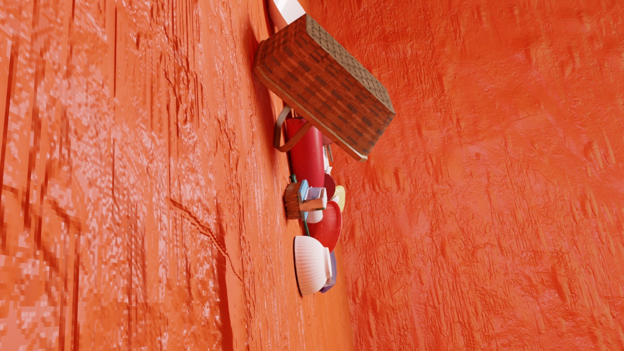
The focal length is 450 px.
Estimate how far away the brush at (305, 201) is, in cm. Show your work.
Opposite edges: (284, 200), (327, 200)
Real span parallel to the image plane: about 8.4 cm
Span in pixels = 327 - 284 = 43 px
Distance from the camera = focal length * real span / span in pixels = 450 * 8.4 / 43 = 87.9 cm
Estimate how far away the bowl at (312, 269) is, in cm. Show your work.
Opposite edges: (306, 235), (312, 294)
Real span parallel to the image plane: about 11.6 cm
Span in pixels = sqrt((312 - 306)^2 + (294 - 235)^2) = 59 px
Distance from the camera = focal length * real span / span in pixels = 450 * 11.6 / 59 = 88.5 cm
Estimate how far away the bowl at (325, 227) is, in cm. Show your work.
Opposite edges: (337, 203), (310, 236)
Real span parallel to the image plane: about 10.0 cm
Span in pixels = sqrt((337 - 310)^2 + (236 - 203)^2) = 43 px
Distance from the camera = focal length * real span / span in pixels = 450 * 10.0 / 43 = 104.7 cm
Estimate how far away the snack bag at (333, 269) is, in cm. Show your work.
Opposite edges: (333, 251), (322, 292)
Real span parallel to the image plane: about 11.2 cm
Span in pixels = sqrt((333 - 322)^2 + (292 - 251)^2) = 42 px
Distance from the camera = focal length * real span / span in pixels = 450 * 11.2 / 42 = 120.0 cm
